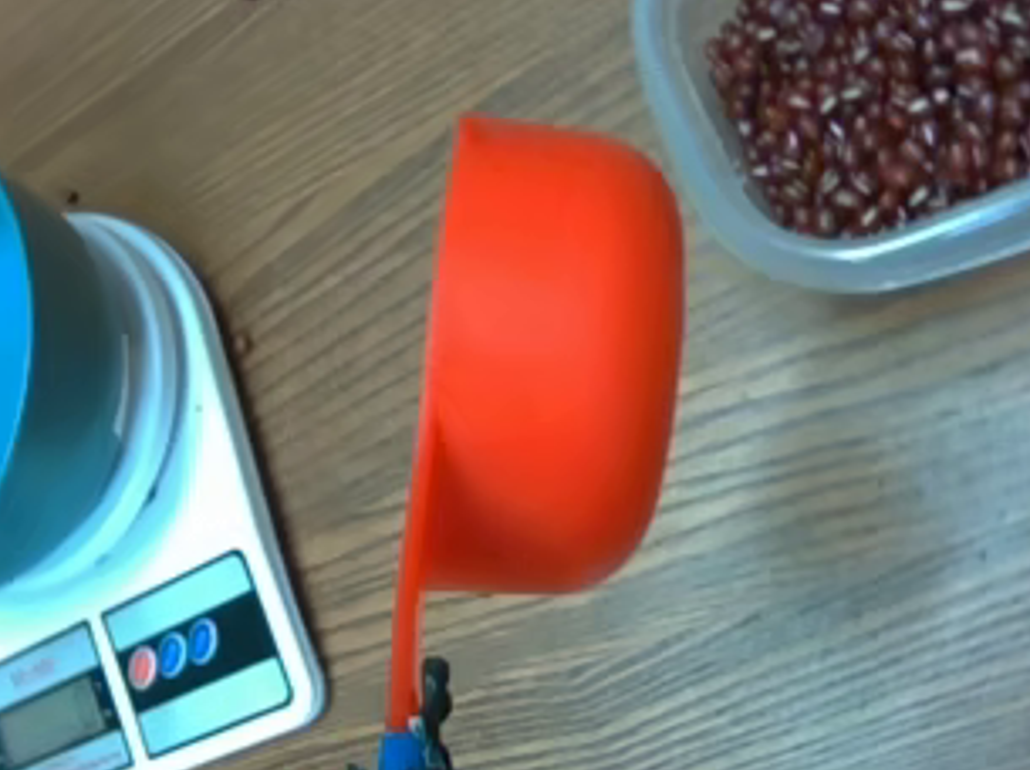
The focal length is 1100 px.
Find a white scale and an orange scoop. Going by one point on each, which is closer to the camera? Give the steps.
White scale: pixel (133, 660), depth ≈ 38.9 cm
Orange scoop: pixel (562, 248), depth ≈ 11.7 cm
Depths: 11.7 < 38.9
Closer to the camera: orange scoop
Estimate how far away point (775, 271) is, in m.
0.254
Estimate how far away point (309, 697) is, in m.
0.359
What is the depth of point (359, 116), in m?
0.398
